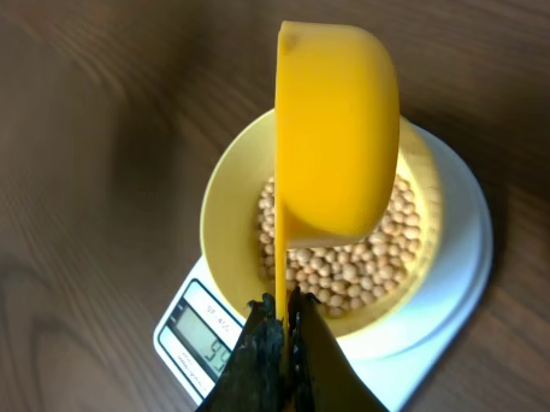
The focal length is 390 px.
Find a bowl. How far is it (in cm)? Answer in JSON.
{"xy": [243, 170], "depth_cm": 22.1}
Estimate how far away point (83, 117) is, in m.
0.42
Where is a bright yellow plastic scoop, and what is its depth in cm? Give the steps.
Pixel: (337, 105)
Edge pixels: (276, 170), (394, 171)
Size in pixels = sqrt((394 - 276)^2 + (171 - 170)^2) = 118 px
Real size: about 3.0 cm
Depth = focal length * real size / size in pixels = 390 * 3.0 / 118 = 9.9 cm
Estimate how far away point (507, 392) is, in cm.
19.7
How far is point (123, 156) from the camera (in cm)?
37.5
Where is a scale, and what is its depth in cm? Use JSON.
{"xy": [392, 352], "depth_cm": 19.4}
